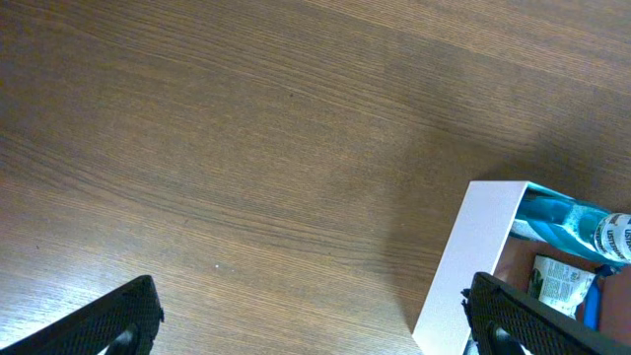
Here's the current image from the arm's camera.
By how much should the gripper move forward to bring its tips level with the teal bottle at pixel [566, 222]?
A. 9.6 in B. 4.8 in
=> B
how far ahead along the gripper direction is the box at pixel [480, 249]
A. 6.6 in B. 4.1 in
=> A
How far do I need to slide sideways to line up with the box at pixel [480, 249]?
A. right 6.0 in B. left 6.0 in
=> A
For alignment with the teal bottle at pixel [566, 222], what lateral step should the arm take?
A. left 7.2 in B. right 7.2 in
=> B
